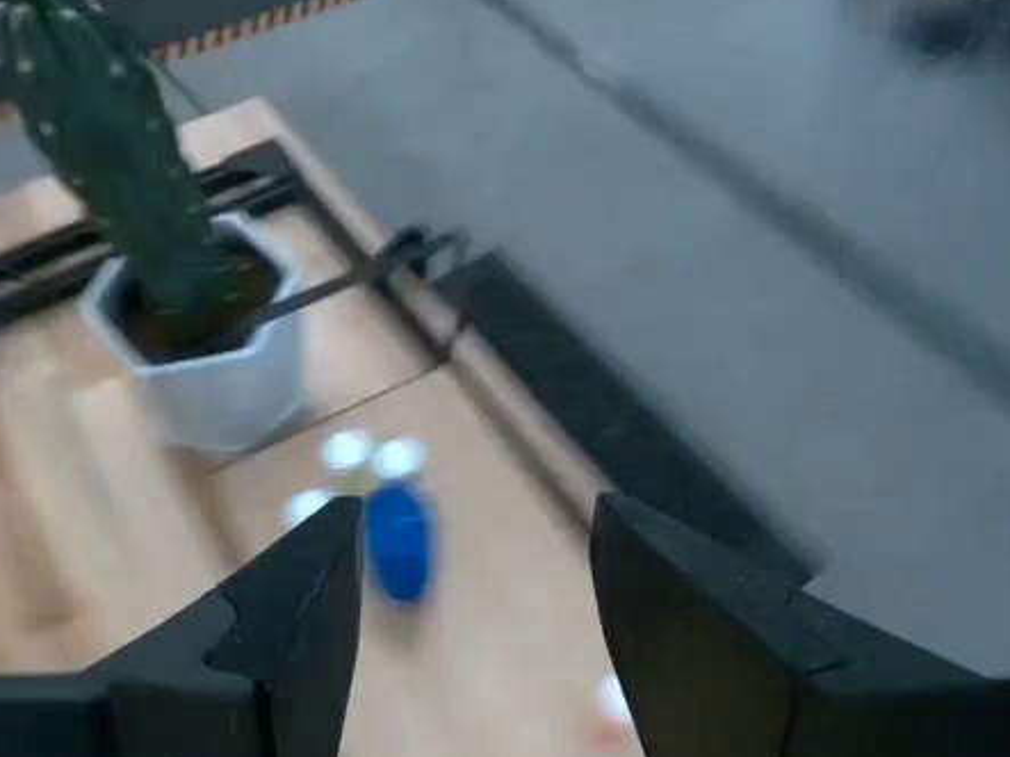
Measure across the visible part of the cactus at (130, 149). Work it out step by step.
Physical size ~ 6.1 cm
Opposite edges: (67, 183), (174, 127)
Apparent size = sqrt((174 - 67)**2 + (183 - 127)**2) = 121 px
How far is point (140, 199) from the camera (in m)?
0.392
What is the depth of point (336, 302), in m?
0.666
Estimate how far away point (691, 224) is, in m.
1.958
